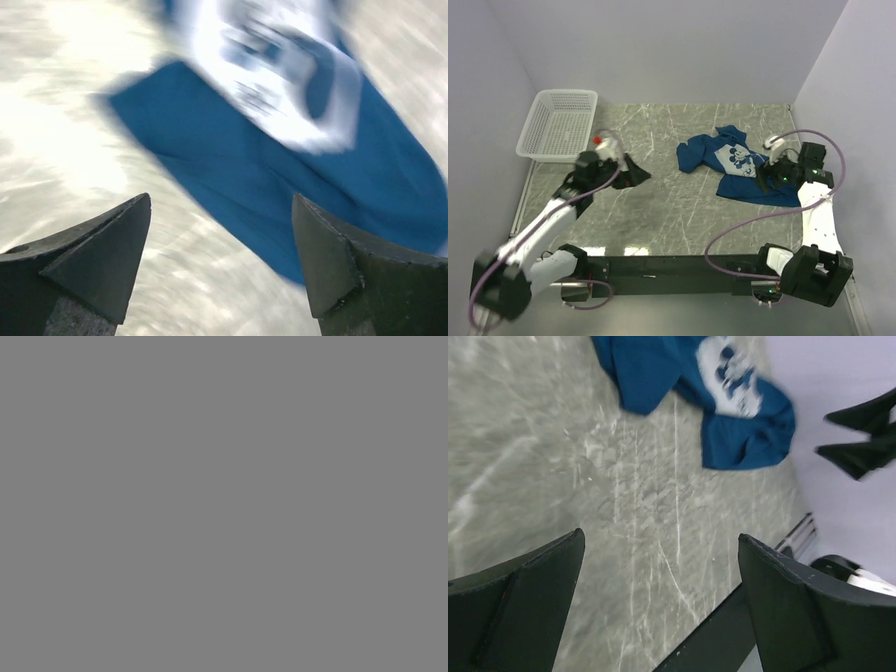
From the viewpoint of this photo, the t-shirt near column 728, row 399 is 47.2 cm away.
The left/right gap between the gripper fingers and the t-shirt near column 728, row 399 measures 10.0 cm right.
